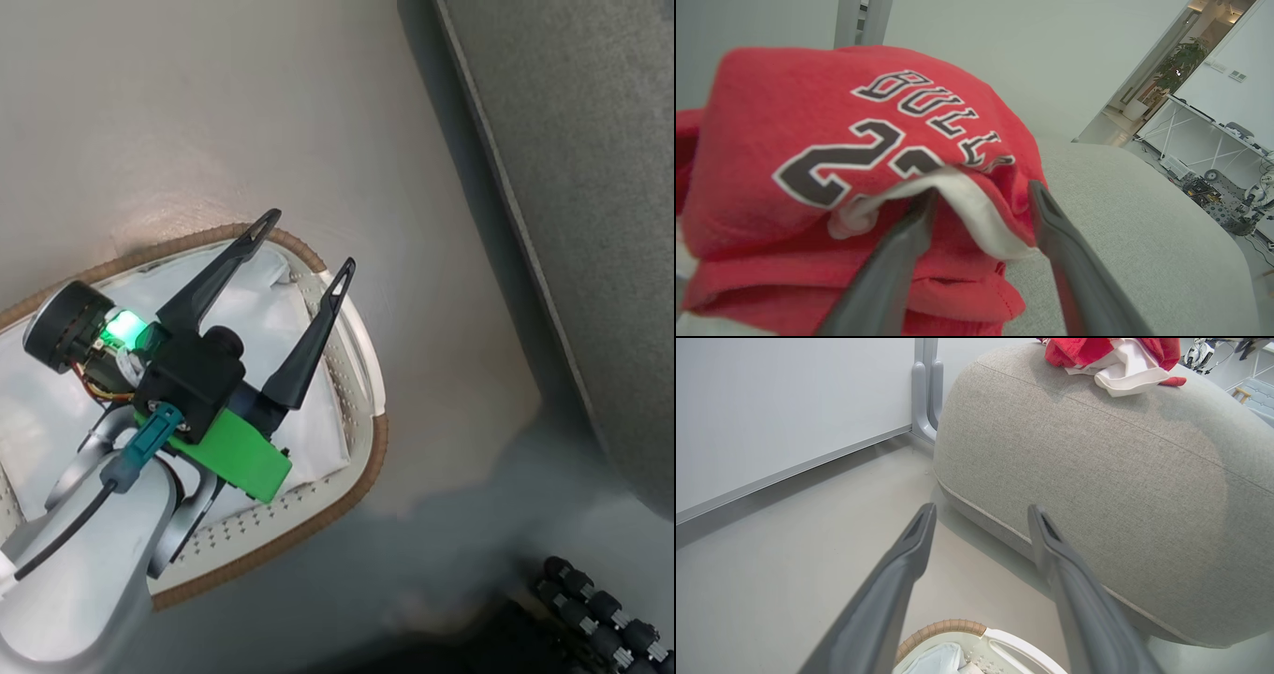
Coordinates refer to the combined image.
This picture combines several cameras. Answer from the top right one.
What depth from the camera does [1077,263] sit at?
0.067 metres

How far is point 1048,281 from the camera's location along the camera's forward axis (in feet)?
0.619

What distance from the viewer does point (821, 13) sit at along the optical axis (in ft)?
1.185

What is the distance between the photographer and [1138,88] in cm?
349.6

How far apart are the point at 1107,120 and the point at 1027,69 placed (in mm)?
3072

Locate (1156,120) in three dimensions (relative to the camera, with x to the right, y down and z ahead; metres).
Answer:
(2.159, -0.549, 2.656)

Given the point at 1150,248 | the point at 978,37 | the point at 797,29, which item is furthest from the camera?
the point at 978,37

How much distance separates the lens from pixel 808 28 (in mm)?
366

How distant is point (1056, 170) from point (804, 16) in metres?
0.479

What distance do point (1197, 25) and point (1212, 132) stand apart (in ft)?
6.054

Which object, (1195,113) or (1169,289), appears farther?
(1195,113)

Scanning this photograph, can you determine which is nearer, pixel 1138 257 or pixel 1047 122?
pixel 1138 257

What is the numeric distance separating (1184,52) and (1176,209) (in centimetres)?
397.3

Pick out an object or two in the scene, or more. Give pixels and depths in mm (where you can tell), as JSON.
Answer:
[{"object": "red jersey", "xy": [816, 116]}, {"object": "seat", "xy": [1119, 224], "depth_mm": 320}]

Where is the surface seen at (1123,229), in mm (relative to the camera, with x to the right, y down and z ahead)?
(206, 86, 313)

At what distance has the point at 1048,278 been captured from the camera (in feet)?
0.627

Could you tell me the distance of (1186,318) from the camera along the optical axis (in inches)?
8.79

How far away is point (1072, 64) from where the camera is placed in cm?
70.5
